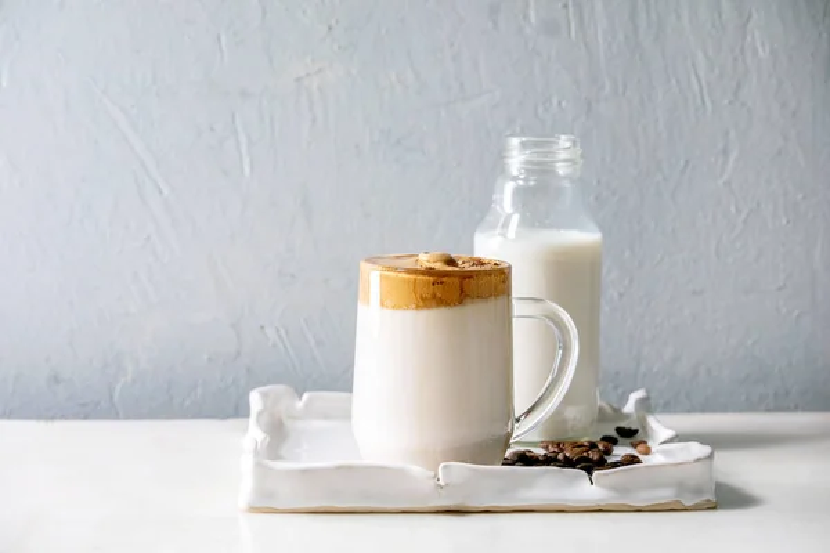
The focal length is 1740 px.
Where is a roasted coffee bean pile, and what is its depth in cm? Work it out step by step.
Position in the image: (581, 454)
Opposite edges: (502, 461), (650, 448)
Size in pixels = √((650 - 502)² + (461 - 448)²) = 149 px
Real size ≈ 7.8 cm
Distance from the camera = focal length · real size / size in pixels = 1740 · 7.8 / 149 = 91.1 cm
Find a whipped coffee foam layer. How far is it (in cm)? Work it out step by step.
Position in the image: (430, 279)
Opposite edges: (360, 282), (509, 278)
Size in pixels = √((509 - 360)² + (282 - 278)²) = 149 px
Real size ≈ 7.5 cm
Distance from the camera = focal length · real size / size in pixels = 1740 · 7.5 / 149 = 87.6 cm
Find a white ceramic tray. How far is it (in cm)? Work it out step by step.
Position in the image: (343, 481)
Opposite edges: (244, 461), (713, 481)
Size in pixels = √((713 - 244)² + (481 - 461)²) = 469 px
Real size ≈ 23.1 cm
Distance from the camera = focal length · real size / size in pixels = 1740 · 23.1 / 469 = 85.7 cm
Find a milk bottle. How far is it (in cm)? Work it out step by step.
Position in the image: (549, 271)
Opposite edges: (533, 138), (566, 437)
Size in pixels = √((566 - 533)² + (437 - 138)²) = 301 px
Real size ≈ 17.1 cm
Distance from the camera = focal length · real size / size in pixels = 1740 · 17.1 / 301 = 98.9 cm
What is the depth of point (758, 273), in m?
1.132
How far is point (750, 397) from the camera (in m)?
1.146
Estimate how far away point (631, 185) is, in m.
1.118
